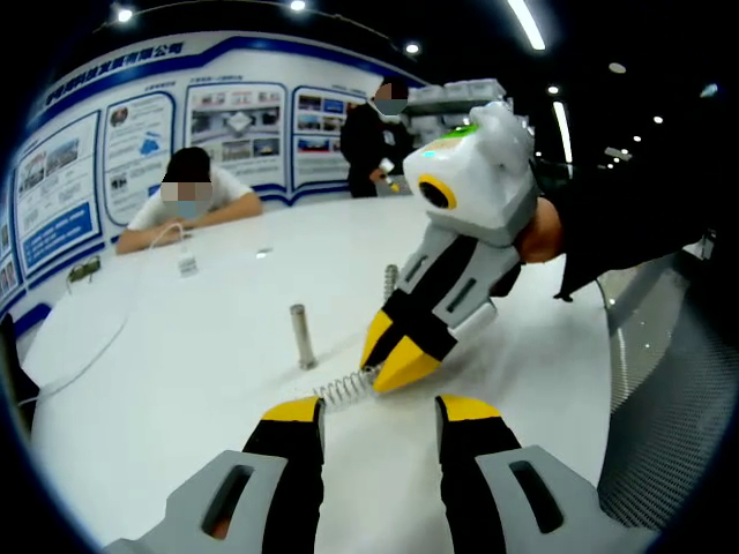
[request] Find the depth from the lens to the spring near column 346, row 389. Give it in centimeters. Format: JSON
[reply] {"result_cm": 17.4}
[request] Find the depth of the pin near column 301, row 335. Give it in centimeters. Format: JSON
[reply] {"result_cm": 18.1}
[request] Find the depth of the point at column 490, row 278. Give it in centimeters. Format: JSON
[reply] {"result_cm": 13.4}
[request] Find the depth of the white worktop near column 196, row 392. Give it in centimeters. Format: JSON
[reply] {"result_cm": 15.2}
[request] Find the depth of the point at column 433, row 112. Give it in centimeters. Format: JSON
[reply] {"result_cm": 246.5}
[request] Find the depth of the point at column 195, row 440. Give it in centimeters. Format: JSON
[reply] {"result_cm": 11.3}
